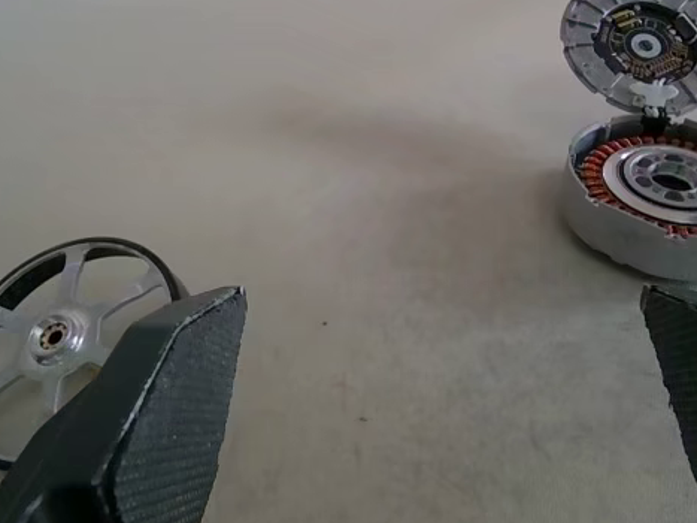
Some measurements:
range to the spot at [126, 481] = 6.1 centimeters
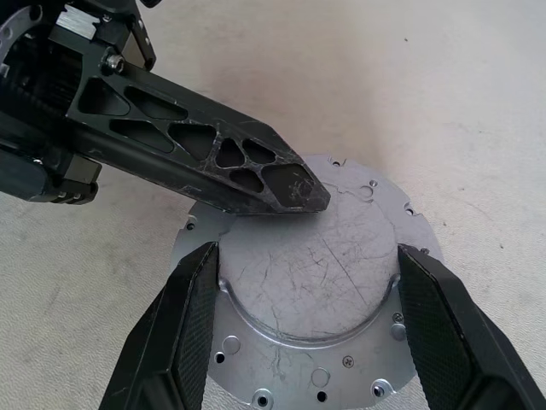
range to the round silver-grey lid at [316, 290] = 9.5 centimeters
